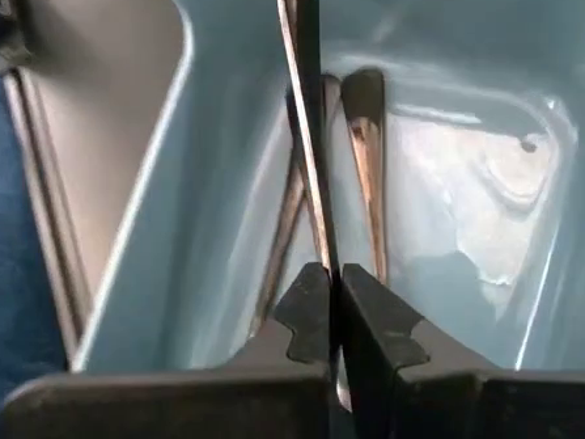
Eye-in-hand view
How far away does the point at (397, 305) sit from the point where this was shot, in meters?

The point at (397, 305) sits 0.078 m from the camera.

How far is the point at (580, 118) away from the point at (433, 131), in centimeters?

The point at (433, 131) lies at a distance from the point at (580, 118) of about 5.1 cm.

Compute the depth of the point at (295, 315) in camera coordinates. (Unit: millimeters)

From where the picture was taken, the point at (295, 315) is about 75 mm away.

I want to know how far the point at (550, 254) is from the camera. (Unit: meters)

Relative to the camera, the point at (550, 254) sits at a depth of 0.149 m.

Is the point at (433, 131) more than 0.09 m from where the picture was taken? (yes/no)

Yes

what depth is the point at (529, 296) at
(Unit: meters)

From where the picture was taken, the point at (529, 296) is about 0.150 m away.

